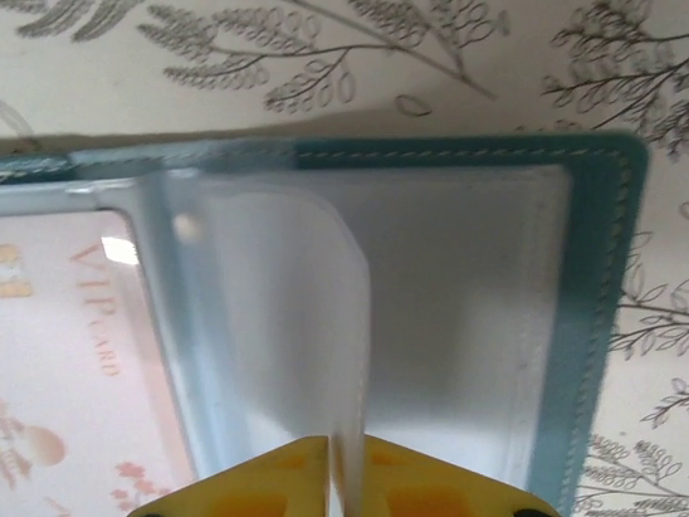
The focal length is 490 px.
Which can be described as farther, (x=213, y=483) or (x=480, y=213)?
(x=480, y=213)

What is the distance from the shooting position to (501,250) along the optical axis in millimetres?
102

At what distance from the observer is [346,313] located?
0.347ft

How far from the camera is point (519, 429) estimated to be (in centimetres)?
12.2

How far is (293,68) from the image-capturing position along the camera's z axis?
0.088 metres

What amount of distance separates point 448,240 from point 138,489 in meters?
0.103

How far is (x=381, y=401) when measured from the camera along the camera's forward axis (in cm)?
11.7

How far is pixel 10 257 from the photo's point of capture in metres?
0.098

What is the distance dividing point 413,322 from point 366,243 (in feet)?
0.071

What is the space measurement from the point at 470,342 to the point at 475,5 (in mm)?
67

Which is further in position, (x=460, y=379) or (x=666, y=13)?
(x=460, y=379)

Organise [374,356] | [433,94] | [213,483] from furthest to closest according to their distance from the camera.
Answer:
[374,356], [433,94], [213,483]

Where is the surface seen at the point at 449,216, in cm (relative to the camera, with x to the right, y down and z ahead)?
(2.1, -0.8, 9.9)

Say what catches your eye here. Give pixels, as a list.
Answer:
- clear sleeve [289,321]

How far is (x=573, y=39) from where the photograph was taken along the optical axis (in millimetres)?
86

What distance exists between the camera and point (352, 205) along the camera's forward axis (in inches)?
3.83

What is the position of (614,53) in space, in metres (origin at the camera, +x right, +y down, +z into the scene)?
(0.047, -0.036, 0.087)

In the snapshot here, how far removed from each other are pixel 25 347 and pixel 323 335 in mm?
67
